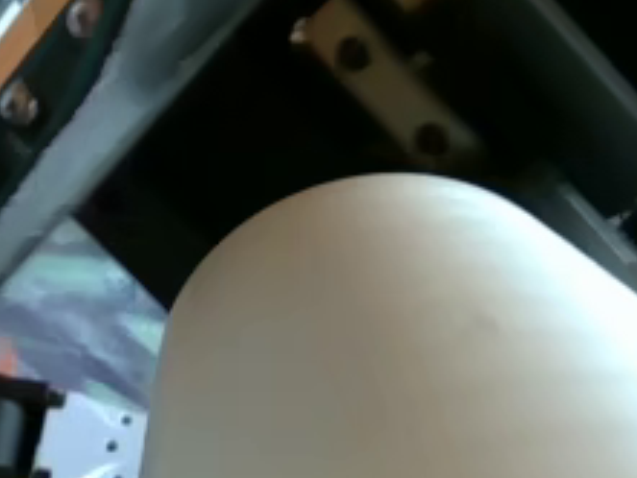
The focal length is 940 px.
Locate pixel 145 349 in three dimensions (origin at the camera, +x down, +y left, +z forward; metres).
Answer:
(0.127, 0.199, 1.055)

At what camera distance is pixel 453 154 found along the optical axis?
16.8cm

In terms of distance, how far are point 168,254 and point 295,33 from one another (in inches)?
1.78

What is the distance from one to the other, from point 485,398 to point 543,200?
89mm

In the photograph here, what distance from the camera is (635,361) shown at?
0.292 feet

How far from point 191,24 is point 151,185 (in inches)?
1.58

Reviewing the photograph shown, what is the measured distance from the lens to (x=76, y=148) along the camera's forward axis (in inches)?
5.44

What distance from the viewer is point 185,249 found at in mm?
172

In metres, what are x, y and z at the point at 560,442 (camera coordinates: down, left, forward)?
(0.016, -0.018, 0.076)

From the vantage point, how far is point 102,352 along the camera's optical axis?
105.8 centimetres

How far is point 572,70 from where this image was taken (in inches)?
6.18

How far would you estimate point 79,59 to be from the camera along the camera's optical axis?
0.134 m

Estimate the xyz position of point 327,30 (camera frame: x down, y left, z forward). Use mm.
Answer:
(-35, -1, 162)

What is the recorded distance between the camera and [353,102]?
0.165 meters

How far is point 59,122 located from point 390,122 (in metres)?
0.058

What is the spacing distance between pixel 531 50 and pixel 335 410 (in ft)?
0.302

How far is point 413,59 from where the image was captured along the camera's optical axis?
167mm
